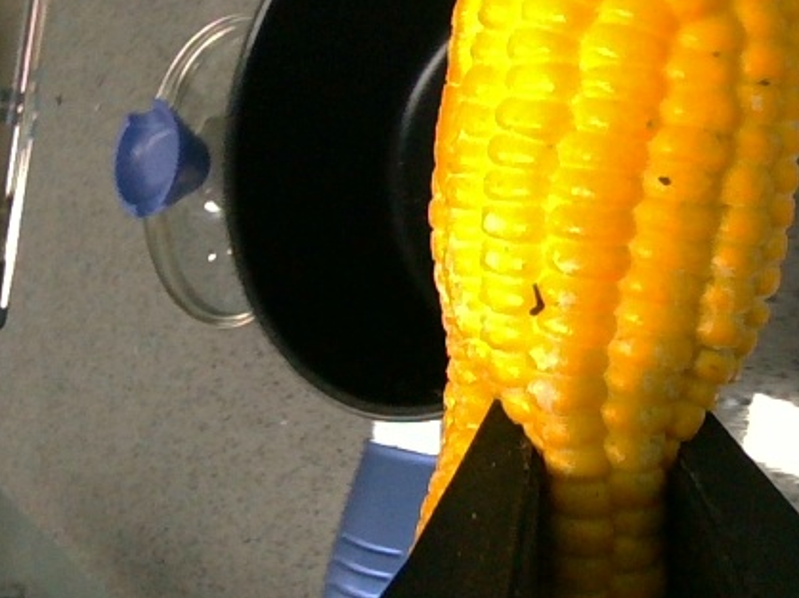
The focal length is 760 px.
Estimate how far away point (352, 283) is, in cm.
30.9
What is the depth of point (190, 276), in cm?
44.1
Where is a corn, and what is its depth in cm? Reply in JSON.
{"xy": [618, 146], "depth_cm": 7.6}
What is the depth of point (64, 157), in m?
0.550
